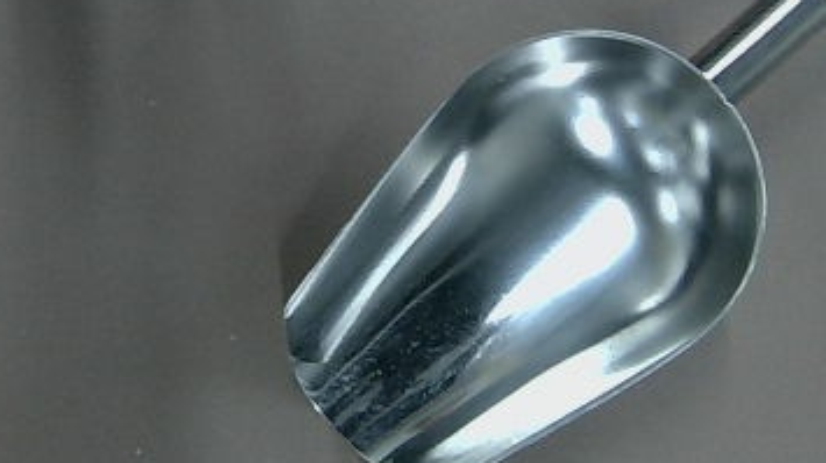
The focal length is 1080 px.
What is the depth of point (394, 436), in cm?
31.4
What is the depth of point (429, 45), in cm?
34.9
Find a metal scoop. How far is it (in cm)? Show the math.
Location: (561, 231)
Endpoints: (541, 40), (755, 254)
Span in the image = sqrt((755 - 541)^2 + (254 - 40)^2) = 303 px
True span ≈ 8.4 cm
Depth = focal length * true span / span in the image = 1080 * 8.4 / 303 = 29.9 cm
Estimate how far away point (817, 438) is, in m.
0.333
